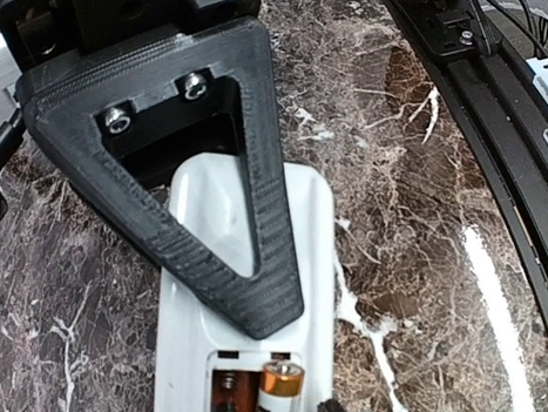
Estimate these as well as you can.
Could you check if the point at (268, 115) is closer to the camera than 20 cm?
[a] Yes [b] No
a
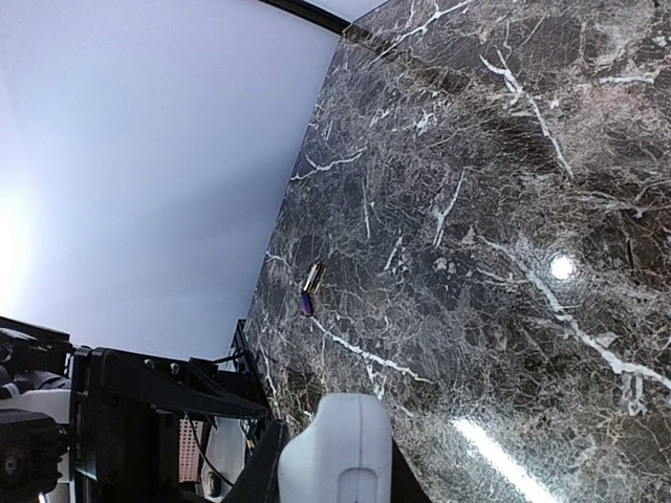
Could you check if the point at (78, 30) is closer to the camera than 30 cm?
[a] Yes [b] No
b
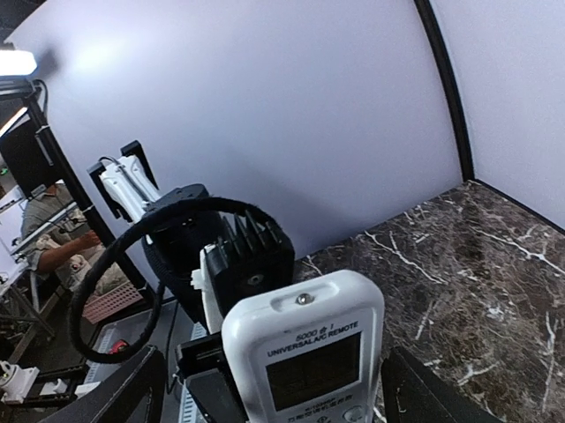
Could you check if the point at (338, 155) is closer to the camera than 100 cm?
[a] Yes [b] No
a
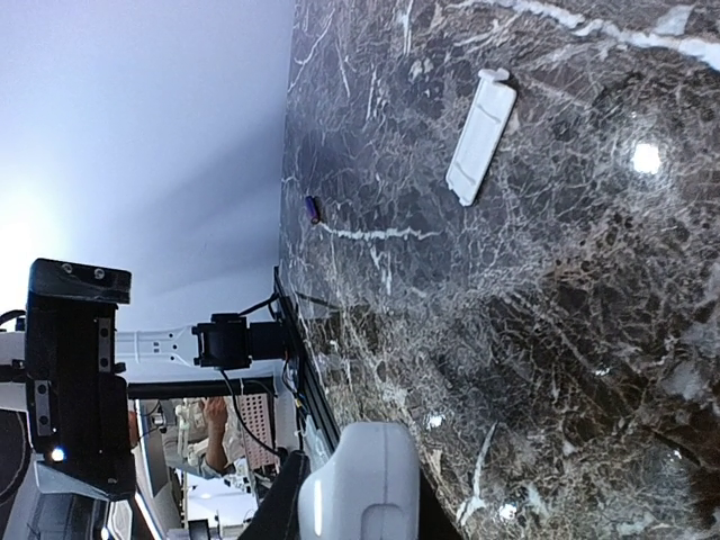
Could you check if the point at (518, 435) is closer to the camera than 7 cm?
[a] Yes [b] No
b
